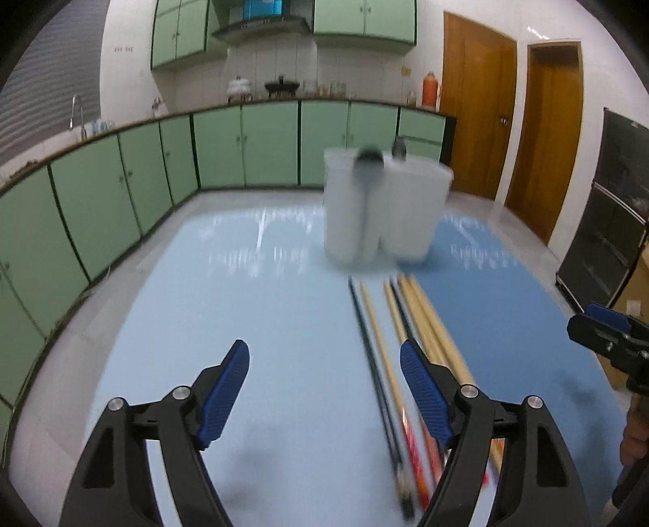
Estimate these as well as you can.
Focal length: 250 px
> Is pixel (516,246) or is the white two-part utensil holder the farther one from the camera?
pixel (516,246)
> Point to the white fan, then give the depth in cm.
not visible
